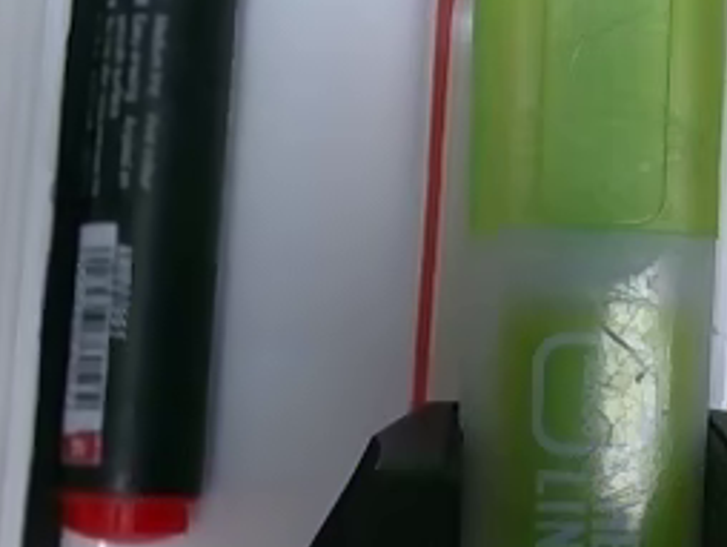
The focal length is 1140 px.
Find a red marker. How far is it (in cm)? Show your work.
Position in the image: (150, 178)
Edge pixels: (87, 121), (224, 130)
Size in the image = √((224 − 87)² + (130 − 121)²) = 137 px
True size ≈ 1.7 cm
Distance from the camera = focal length × true size / size in the image = 1140 × 1.7 / 137 = 14.1 cm
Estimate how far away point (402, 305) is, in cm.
14.8
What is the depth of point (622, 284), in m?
0.107
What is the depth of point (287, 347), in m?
0.150
